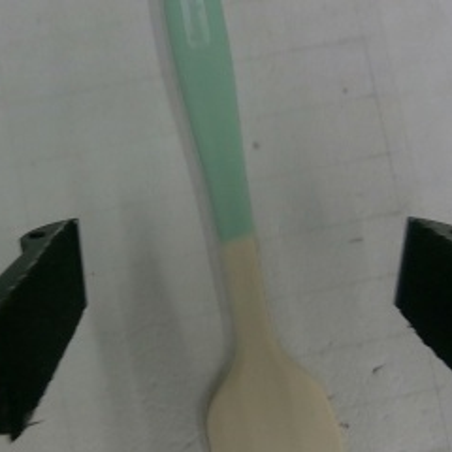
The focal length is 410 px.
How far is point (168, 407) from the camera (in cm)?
13.0
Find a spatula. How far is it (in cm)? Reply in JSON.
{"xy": [272, 415], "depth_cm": 13.1}
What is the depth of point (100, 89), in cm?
13.1
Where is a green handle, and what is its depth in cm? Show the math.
Location: (196, 23)
Edges: (191, 122), (236, 114)
Size in pixels = sqrt((236 - 191)^2 + (122 - 114)^2) = 46 px
True size: about 1.5 cm
Depth = focal length * true size / size in pixels = 410 * 1.5 / 46 = 13.4 cm
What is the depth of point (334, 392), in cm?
13.2
